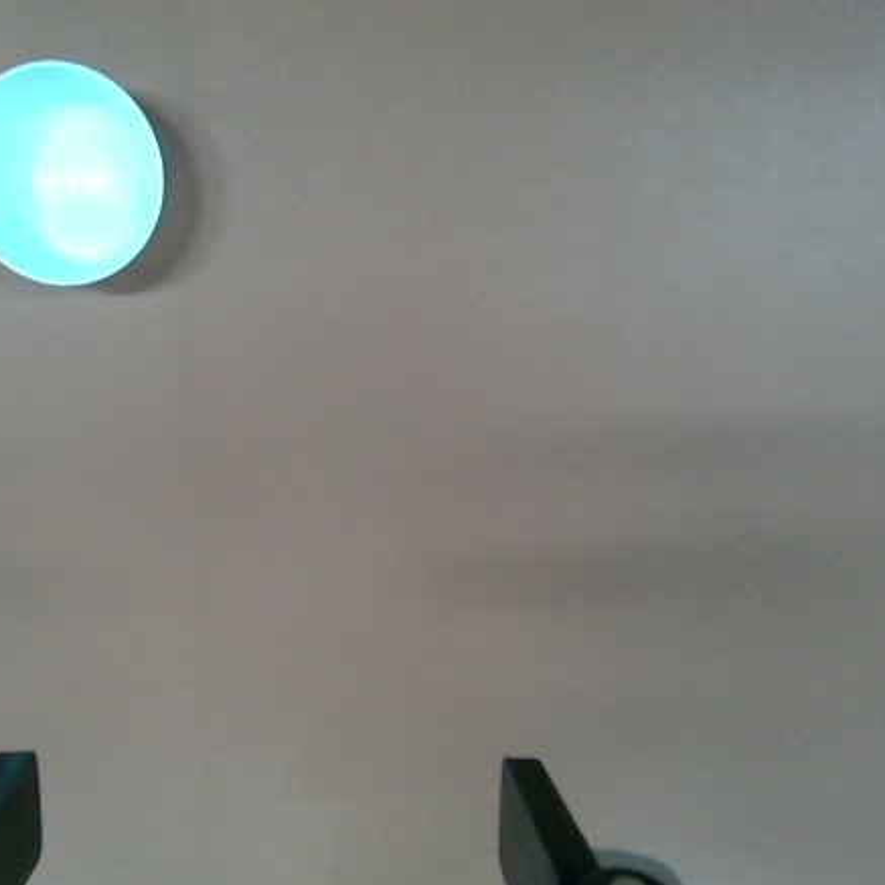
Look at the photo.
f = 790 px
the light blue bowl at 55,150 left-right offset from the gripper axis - 15.2 cm left.
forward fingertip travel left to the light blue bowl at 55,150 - 34.0 cm.
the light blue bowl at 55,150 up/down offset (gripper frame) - 22.8 cm up.
